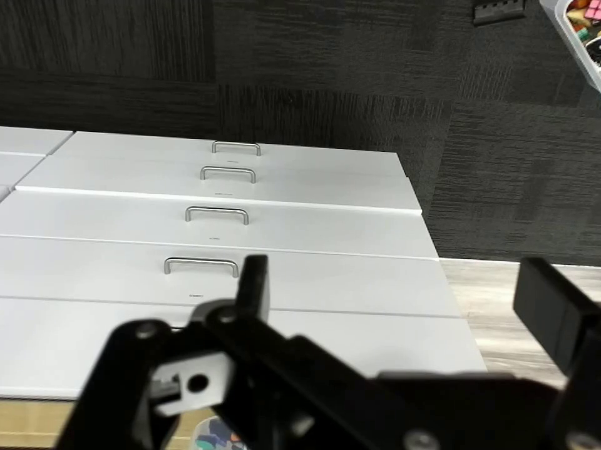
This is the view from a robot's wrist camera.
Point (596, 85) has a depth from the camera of 41 inches.
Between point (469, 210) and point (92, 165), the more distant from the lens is point (469, 210).
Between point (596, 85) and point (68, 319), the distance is 46 inches.
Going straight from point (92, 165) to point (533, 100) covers 42 inches.
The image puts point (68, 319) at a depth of 24 inches.
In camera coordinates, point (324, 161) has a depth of 42 inches.
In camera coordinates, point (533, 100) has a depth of 46 inches.
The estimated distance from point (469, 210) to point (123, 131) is 39 inches.
